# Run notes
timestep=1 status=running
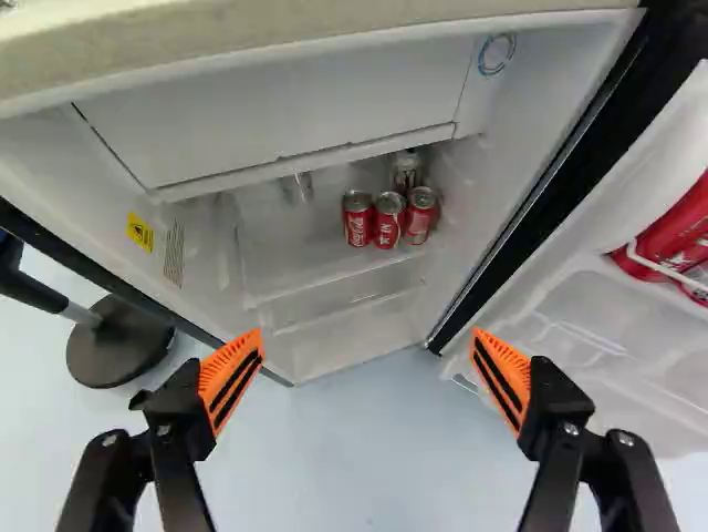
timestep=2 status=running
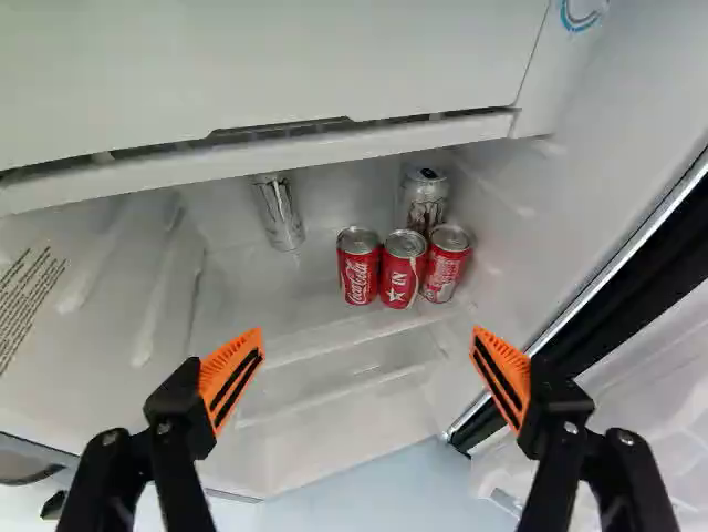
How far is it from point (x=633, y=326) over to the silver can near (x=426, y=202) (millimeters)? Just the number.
230
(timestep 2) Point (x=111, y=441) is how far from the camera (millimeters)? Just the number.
99
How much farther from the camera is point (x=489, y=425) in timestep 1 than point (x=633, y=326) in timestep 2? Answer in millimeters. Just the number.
500
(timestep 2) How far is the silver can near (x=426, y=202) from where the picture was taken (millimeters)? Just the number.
333
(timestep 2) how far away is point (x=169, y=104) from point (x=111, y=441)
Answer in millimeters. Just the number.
155
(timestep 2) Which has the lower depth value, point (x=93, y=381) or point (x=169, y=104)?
point (x=169, y=104)
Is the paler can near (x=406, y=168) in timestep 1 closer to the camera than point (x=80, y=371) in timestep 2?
No.
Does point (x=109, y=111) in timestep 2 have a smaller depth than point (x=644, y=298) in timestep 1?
Yes.
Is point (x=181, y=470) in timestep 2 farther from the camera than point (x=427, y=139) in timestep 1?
No.
